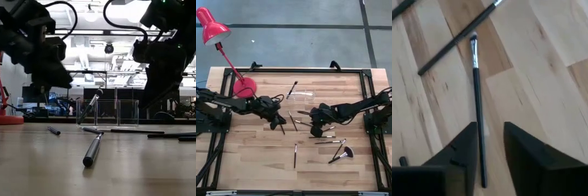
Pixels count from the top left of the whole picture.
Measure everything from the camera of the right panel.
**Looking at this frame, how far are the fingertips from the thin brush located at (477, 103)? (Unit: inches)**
2.2 in.

